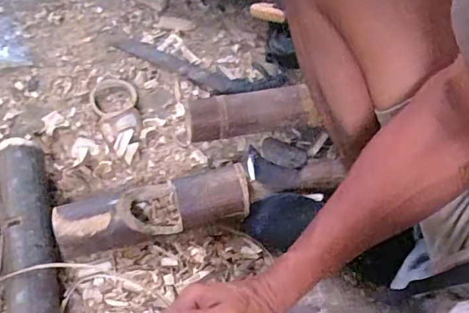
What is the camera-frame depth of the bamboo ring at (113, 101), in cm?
77.7
